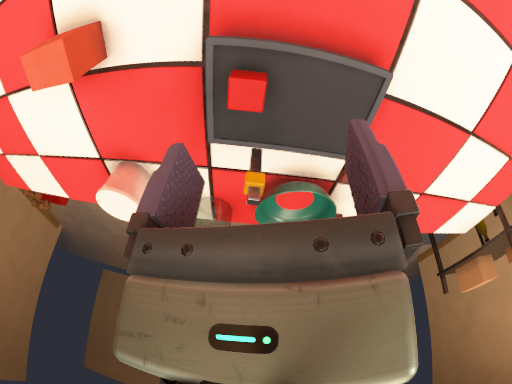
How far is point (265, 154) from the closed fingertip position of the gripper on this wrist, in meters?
0.246

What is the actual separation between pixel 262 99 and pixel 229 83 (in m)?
0.039

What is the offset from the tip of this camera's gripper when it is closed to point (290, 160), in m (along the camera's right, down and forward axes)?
(0.054, -0.032, 0.251)

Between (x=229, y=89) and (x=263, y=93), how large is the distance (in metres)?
0.036

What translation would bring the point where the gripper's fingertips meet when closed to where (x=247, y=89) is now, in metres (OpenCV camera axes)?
(-0.016, -0.084, 0.083)

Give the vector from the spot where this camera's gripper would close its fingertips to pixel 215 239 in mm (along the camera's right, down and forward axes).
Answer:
(-20, 39, -59)

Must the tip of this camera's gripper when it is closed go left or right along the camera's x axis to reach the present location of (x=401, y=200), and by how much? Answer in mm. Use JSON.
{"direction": "right", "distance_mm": 47}

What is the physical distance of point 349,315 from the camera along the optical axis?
0.046 m

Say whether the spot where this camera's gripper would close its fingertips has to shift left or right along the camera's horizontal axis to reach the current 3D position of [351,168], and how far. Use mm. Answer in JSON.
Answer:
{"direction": "right", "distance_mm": 46}

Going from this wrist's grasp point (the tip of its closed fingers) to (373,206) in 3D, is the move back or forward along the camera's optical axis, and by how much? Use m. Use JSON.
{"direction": "back", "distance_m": 0.047}

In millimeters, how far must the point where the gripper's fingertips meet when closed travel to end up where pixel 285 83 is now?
150

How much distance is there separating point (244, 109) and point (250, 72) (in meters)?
0.043

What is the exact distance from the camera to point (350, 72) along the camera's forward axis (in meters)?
0.213

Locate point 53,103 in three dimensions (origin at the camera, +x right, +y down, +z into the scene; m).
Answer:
(-0.388, -0.170, 0.268)

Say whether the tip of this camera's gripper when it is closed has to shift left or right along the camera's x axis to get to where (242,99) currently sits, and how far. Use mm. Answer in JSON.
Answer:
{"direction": "left", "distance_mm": 21}

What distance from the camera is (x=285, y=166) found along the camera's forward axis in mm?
392

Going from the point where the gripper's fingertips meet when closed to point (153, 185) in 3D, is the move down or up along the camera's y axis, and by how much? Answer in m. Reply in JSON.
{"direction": "down", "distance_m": 0.020}

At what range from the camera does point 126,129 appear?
1.087 feet

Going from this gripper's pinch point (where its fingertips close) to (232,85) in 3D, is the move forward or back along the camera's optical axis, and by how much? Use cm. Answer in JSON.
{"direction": "forward", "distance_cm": 8.0}

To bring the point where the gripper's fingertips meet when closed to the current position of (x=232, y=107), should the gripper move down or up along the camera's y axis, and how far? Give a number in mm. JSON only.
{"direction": "up", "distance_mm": 71}
